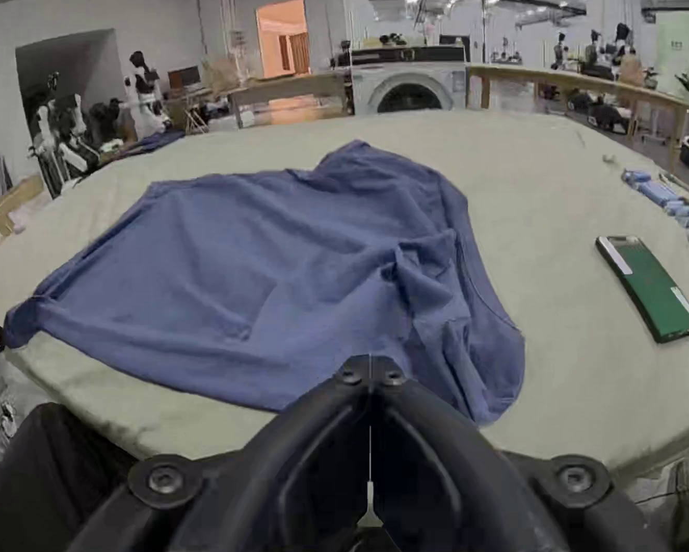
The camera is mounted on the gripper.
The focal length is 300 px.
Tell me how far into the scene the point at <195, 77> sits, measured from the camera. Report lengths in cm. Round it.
433
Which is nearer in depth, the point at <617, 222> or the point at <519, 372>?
point at <519, 372>
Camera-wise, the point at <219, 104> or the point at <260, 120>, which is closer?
point at <260, 120>
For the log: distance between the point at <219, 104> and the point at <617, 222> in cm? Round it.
430
